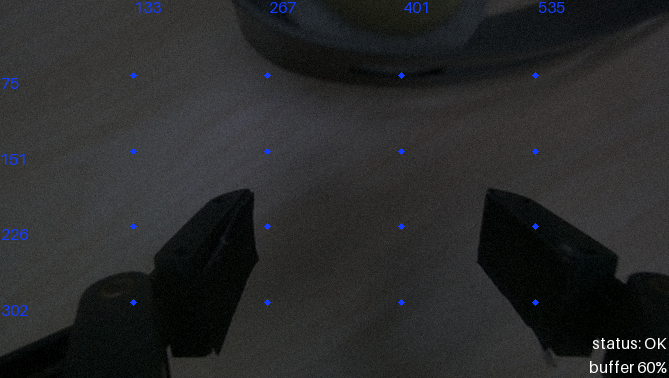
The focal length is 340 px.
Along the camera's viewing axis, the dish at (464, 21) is 4.9 inches out.
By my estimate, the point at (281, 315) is 5.9 inches from the camera.
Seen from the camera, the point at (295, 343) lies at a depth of 5.9 inches.
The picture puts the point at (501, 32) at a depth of 5.9 inches.
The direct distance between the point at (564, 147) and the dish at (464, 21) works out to 3.1 inches.
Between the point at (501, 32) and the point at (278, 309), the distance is 6.1 inches.
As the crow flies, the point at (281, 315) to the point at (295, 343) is 0.6 inches.
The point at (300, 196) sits 5.8 inches from the camera.
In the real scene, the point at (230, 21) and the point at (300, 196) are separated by 3.1 inches, point to point.
